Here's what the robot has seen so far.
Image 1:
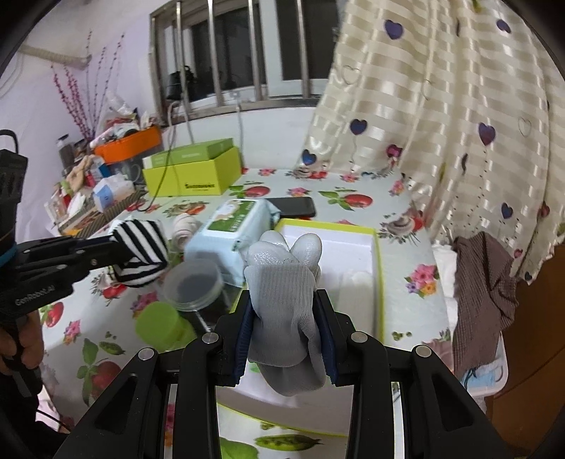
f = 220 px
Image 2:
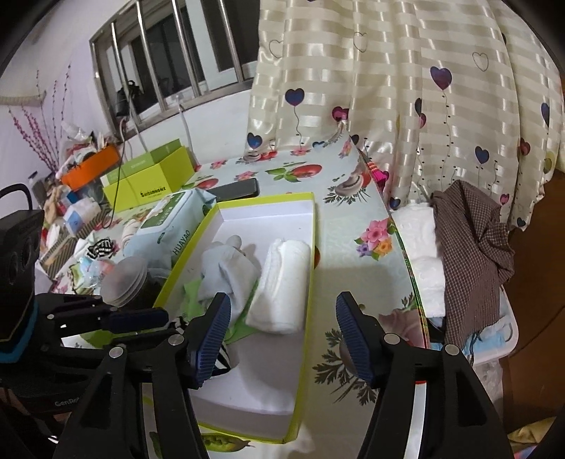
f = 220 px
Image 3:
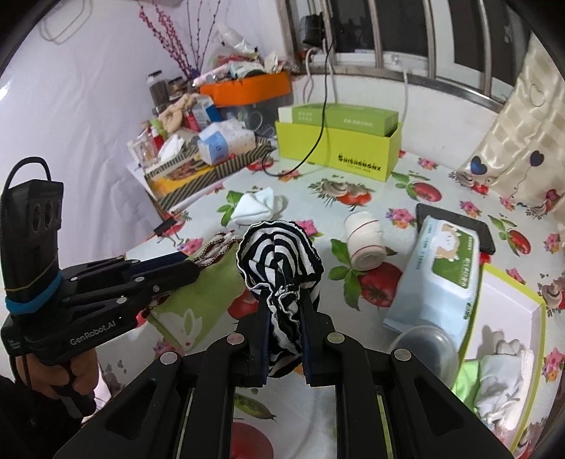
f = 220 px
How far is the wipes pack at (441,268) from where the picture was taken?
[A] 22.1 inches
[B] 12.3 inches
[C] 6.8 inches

C

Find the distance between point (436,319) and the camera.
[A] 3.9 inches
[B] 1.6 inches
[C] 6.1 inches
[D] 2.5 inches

C

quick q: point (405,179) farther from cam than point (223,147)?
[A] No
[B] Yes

A

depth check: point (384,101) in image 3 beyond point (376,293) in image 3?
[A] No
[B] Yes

B

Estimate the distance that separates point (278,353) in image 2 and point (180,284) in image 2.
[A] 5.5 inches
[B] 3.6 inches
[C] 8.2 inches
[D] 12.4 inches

A

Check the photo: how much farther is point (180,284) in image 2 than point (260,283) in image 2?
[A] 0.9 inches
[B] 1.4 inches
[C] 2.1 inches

B

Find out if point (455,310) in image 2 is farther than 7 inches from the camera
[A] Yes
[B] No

A

